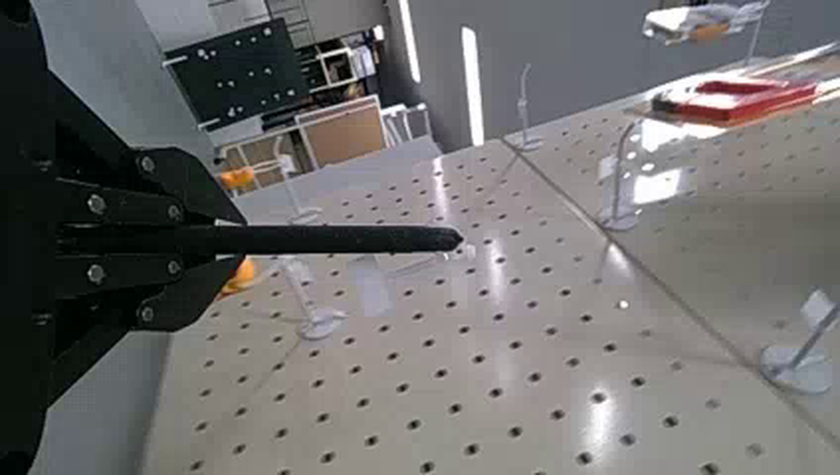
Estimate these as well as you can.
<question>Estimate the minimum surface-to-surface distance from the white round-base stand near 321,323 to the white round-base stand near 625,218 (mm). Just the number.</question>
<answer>246</answer>
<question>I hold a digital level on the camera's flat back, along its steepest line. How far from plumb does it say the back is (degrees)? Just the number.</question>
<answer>38</answer>
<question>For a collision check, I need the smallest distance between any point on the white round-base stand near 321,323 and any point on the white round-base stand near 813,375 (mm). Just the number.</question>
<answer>293</answer>
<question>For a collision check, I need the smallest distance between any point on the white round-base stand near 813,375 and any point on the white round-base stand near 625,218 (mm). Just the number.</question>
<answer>141</answer>
